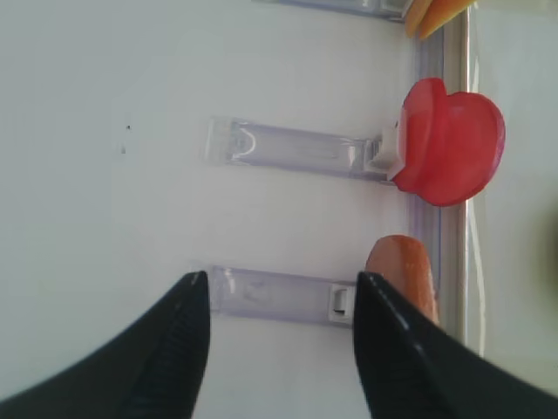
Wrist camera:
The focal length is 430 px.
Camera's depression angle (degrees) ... 78
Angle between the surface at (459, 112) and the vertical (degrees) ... 41
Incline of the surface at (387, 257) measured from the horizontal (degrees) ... 87
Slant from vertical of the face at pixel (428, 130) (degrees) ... 9
